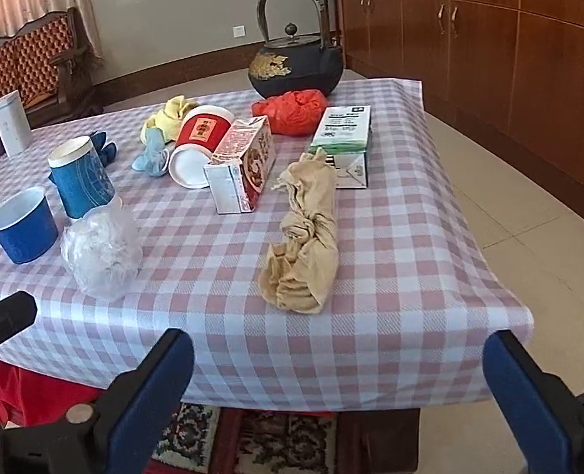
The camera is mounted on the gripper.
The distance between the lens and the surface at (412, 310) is 230mm.
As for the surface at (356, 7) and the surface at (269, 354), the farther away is the surface at (356, 7).
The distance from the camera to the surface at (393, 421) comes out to 389mm.
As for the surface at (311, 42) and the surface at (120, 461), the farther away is the surface at (311, 42).
